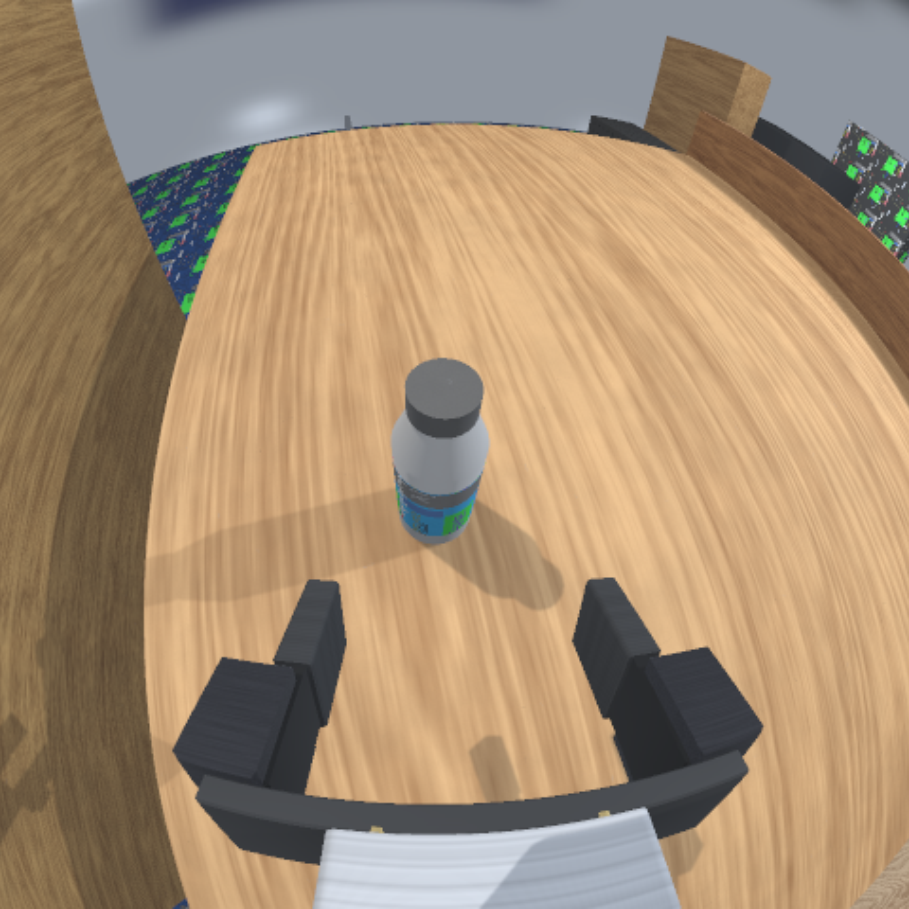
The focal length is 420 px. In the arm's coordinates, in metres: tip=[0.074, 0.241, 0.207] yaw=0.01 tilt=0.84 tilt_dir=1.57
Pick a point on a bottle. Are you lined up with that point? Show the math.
Bottle: at (440, 449)
Spot straight below the gripper: (441, 648)
Offset right in the picture ≈ -0.005 m
Offset up in the picture ≈ 0.069 m
Picture right, in the arm's axes = (cos(yaw), sin(yaw)) = (cos(0.01), sin(0.01)) = (1.000, 0.010)
Picture up, in the arm's axes = (-sin(yaw), cos(yaw)) = (-0.010, 1.000)
Move = offset right * picture right + offset up * picture up = -0.005 * (1.000, 0.010) + 0.069 * (-0.010, 1.000) = (-0.006, 0.069) m
Target = tip + move = (0.074, 0.241) + (-0.006, 0.069) = (0.068, 0.310) m
Length of the move = sqrt((-0.006)^2 + 0.069^2) = 0.069 m
Lined up (within 0.02 m)? 0.069 >= 0.02, so no
